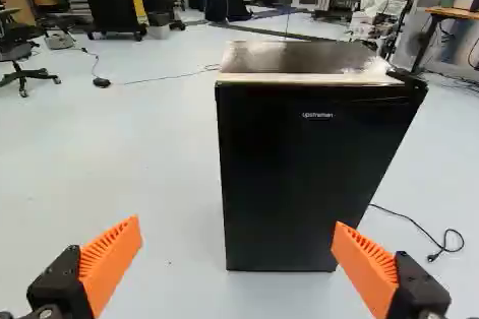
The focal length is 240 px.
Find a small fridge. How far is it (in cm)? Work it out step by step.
Location: (312, 163)
Opposite edges: (219, 155), (394, 155)
Size in pixels = 394 - 219 = 175 px
Actual size ≈ 44.8 cm
Depth = focal length * actual size / size in pixels = 240 * 44.8 / 175 = 61.4 cm
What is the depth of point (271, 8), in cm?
679.8
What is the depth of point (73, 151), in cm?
163.0
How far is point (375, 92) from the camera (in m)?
0.527
